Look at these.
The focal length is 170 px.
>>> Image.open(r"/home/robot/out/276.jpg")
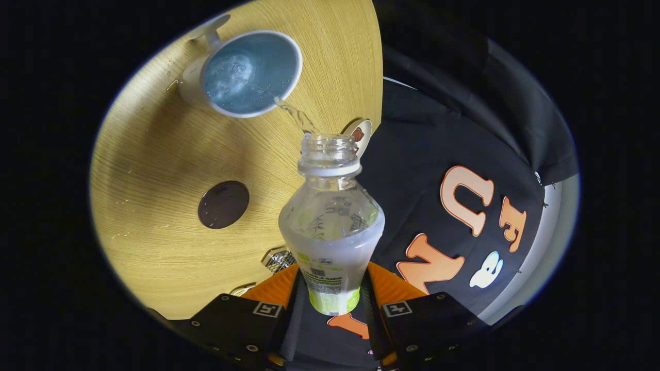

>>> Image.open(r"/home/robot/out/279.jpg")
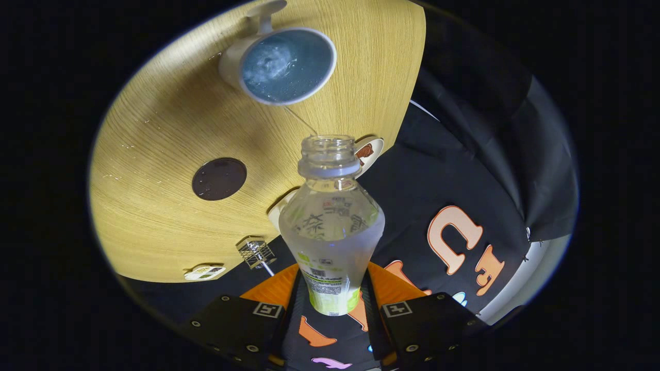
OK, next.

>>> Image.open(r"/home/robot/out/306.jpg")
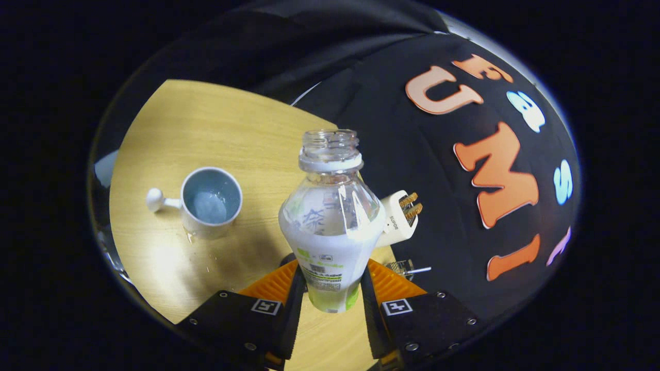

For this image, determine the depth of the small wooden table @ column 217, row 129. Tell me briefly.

I'd estimate 10.5 inches.

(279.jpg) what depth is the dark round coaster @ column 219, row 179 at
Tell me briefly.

Estimated at 9.6 inches.

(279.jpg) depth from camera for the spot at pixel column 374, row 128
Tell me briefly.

Close to 16.9 inches.

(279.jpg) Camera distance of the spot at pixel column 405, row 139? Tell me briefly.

Somewhere near 29.9 inches.

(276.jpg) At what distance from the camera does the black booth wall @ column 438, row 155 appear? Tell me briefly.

24.6 inches, roughly.

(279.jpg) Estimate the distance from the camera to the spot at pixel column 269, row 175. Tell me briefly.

I'd estimate 13.0 inches.

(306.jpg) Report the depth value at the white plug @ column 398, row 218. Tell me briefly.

It's 13.3 inches away.

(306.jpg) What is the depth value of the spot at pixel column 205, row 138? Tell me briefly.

About 9.4 inches.

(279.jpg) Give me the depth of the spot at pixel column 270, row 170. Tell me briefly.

12.4 inches, roughly.

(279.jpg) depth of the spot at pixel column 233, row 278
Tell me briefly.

Looks like 21.5 inches.

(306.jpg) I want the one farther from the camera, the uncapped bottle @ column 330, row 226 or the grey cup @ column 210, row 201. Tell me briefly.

I think the grey cup.

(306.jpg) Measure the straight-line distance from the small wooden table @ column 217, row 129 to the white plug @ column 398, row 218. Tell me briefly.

17.5 inches or so.

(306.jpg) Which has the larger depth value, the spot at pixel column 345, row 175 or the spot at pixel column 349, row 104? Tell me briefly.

The spot at pixel column 349, row 104 is further away.

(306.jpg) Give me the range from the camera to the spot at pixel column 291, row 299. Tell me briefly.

The depth is 3.1 inches.

